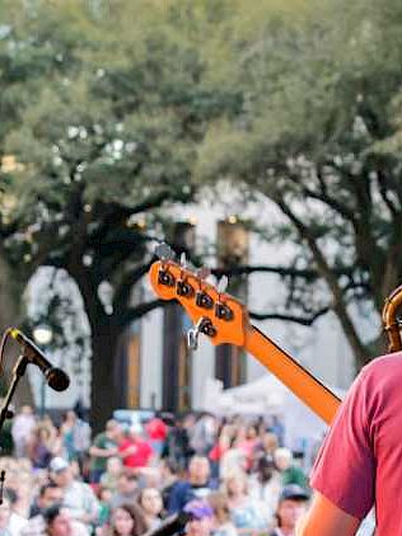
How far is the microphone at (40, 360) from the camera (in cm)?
491.0
